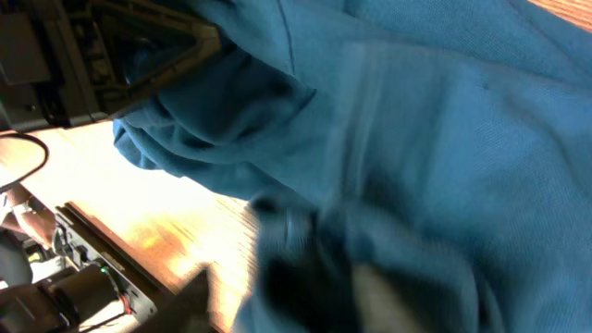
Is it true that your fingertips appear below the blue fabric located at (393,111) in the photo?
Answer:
yes
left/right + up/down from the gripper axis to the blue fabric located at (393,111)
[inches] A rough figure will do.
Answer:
right 2, up 1
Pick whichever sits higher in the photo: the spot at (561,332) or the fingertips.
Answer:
the fingertips
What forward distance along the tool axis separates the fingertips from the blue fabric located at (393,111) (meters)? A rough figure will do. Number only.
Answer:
0.09
